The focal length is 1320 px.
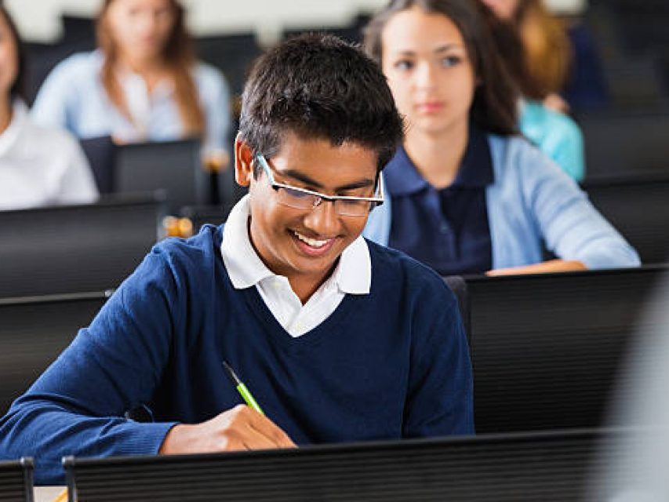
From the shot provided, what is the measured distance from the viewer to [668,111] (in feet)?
13.0

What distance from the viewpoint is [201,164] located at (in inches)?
160

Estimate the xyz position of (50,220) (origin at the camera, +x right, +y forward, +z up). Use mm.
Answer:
(-586, 2725, 64)

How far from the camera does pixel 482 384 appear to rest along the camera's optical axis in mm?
1886

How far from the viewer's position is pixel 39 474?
1.39 m

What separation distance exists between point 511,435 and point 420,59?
170 cm

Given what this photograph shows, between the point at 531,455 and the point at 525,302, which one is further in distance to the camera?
the point at 525,302

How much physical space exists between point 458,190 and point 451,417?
1158 millimetres

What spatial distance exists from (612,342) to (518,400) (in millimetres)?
157

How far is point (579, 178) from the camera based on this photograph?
3.46 meters

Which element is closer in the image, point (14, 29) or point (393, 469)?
point (393, 469)

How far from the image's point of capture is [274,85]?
59.4 inches

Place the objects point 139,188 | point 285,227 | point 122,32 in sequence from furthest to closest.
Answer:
point 122,32 > point 139,188 > point 285,227

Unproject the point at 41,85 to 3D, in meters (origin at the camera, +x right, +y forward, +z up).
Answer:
(-1.36, 6.12, 0.77)

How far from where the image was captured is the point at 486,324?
6.14ft

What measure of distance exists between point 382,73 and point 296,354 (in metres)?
0.34

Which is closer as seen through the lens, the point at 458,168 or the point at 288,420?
the point at 288,420

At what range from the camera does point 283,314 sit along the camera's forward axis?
154 centimetres

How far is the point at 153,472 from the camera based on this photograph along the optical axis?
3.43 ft

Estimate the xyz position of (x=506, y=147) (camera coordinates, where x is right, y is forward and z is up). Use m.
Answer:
(0.35, 2.71, 0.21)

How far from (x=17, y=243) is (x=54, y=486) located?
143 centimetres

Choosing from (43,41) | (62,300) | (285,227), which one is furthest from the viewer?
(43,41)

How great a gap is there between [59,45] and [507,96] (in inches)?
179
